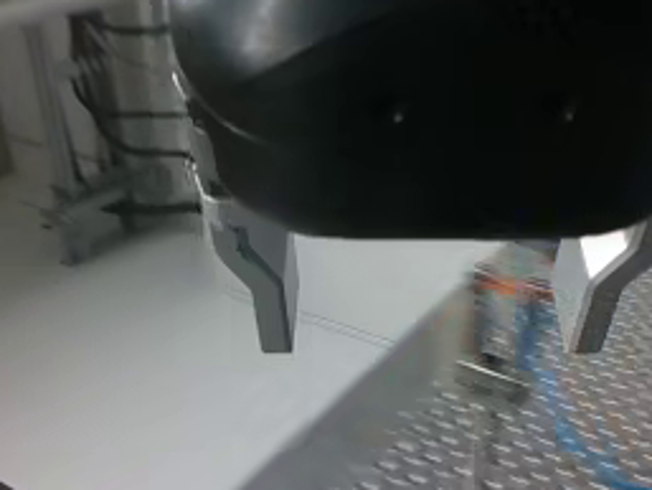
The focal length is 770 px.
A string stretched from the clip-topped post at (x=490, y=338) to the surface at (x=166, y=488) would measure 119.0 cm.
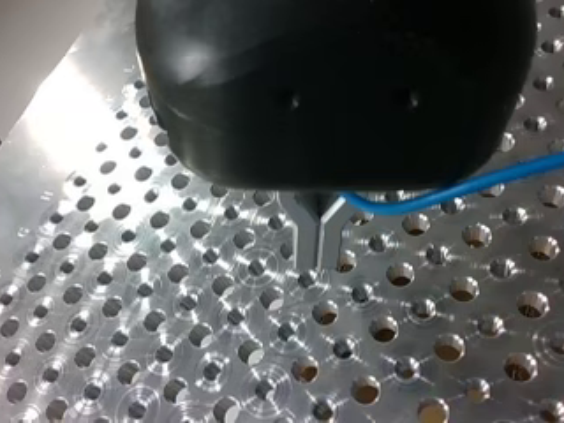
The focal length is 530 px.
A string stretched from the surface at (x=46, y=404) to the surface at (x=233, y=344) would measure 7.3 cm.
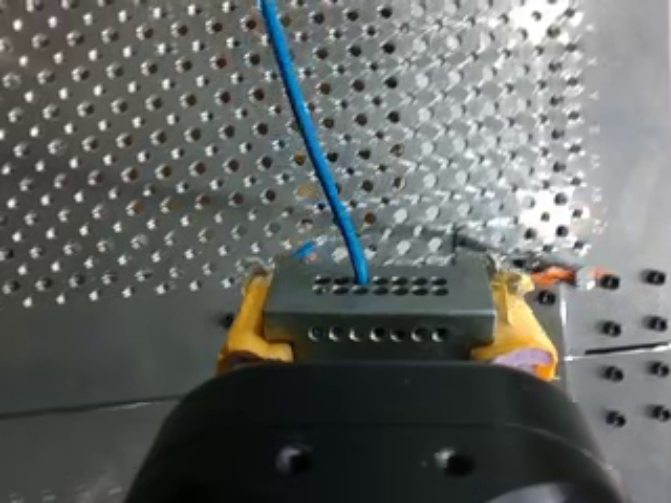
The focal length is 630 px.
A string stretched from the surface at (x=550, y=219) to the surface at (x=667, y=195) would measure 7.8 cm.
